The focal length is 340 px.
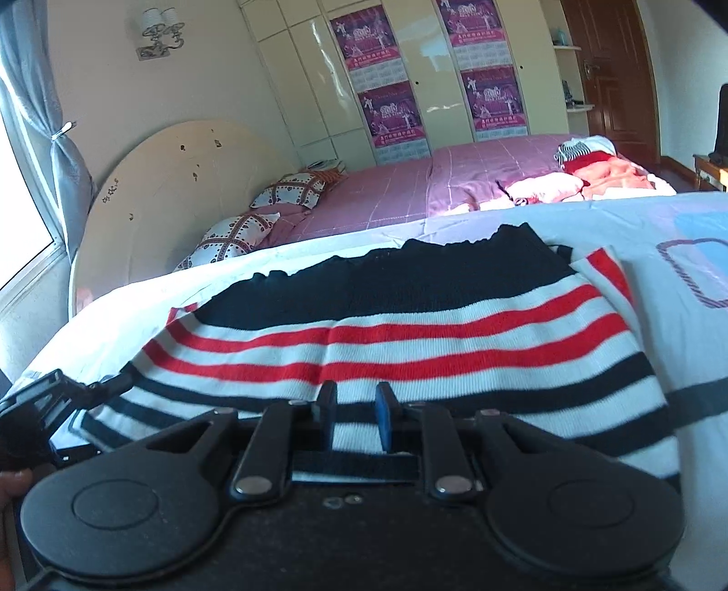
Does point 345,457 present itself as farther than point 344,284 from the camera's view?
No

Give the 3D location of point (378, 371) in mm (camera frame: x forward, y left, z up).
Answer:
(211, -12, -37)

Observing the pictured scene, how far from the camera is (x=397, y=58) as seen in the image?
1.83 meters

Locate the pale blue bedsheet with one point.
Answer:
(683, 218)

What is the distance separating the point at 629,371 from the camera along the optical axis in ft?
0.46

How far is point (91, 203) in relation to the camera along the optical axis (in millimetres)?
895

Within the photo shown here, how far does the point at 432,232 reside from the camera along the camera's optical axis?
374mm

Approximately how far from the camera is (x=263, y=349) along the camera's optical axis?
0.878 feet

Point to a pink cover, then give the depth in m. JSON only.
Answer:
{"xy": [410, 182], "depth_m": 1.496}

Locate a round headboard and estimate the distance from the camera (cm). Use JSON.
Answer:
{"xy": [173, 182], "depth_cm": 126.6}

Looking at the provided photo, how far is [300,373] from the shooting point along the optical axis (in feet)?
0.76

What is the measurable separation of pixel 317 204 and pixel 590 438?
1.65 m

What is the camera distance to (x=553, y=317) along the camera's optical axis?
0.20 metres

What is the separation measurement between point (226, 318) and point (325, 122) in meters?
2.37

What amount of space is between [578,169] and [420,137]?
147.9 cm

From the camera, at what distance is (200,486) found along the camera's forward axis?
5.4 centimetres

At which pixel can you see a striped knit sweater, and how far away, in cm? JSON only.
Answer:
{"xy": [410, 337], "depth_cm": 22.6}

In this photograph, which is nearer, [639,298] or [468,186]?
[639,298]

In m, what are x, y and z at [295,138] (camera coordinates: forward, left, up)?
(2.352, 0.483, 1.339)

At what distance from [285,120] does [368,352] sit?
8.458 ft

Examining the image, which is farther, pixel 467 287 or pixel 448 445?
pixel 467 287
